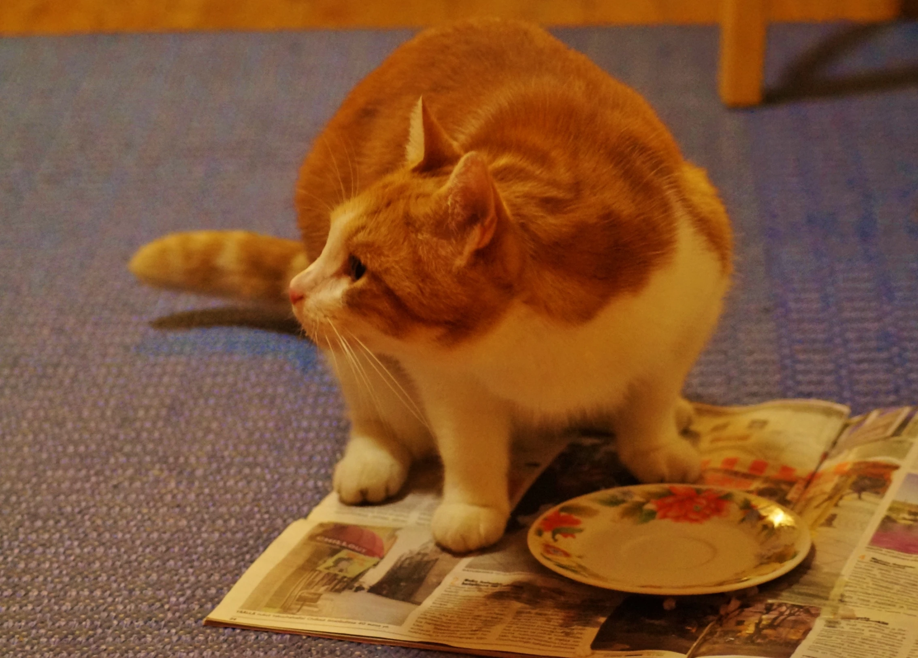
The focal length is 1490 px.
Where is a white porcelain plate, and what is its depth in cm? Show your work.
Pixel: (671, 539)
Edge pixels: (531, 537), (809, 539)
Size in the image = sqrt((809 - 531)^2 + (539 - 537)^2) = 278 px
Actual size ≈ 15.5 cm
Depth = focal length * actual size / size in the image = 1490 * 15.5 / 278 = 83.1 cm
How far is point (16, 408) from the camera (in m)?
1.036
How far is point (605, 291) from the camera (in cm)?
78.0
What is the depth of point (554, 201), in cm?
77.2
